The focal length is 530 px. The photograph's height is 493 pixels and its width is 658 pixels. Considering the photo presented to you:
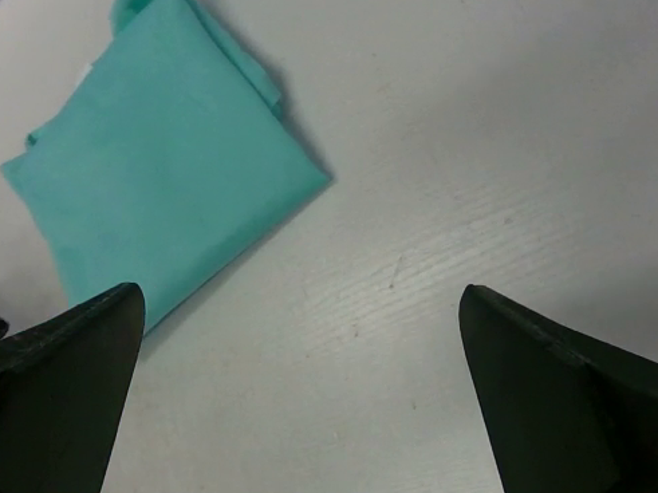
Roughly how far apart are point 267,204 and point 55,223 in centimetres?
18.4

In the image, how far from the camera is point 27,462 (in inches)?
3.49

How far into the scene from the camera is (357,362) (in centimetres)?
32.1

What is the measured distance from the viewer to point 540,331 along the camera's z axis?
10.5cm

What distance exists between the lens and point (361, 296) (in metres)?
0.321

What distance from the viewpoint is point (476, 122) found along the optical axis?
29.8 cm

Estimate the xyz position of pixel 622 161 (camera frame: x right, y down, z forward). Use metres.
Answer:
(0.146, -0.043, 0.267)

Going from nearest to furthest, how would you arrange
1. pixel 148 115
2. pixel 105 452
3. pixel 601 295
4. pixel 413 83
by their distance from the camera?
pixel 105 452 → pixel 601 295 → pixel 413 83 → pixel 148 115

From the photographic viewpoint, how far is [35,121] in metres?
0.462

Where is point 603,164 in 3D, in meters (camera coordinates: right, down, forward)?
(0.139, -0.042, 0.270)

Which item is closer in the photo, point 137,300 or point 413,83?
point 137,300

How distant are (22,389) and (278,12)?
0.329 metres

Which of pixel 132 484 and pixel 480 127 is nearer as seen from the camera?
pixel 480 127

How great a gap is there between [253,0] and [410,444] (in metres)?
0.310

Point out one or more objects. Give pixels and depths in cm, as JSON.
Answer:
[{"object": "whole mint shirt", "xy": [164, 158], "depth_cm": 36.9}]

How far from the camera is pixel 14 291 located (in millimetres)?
461

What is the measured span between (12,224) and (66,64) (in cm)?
15.4

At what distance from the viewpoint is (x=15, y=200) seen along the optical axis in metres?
0.468
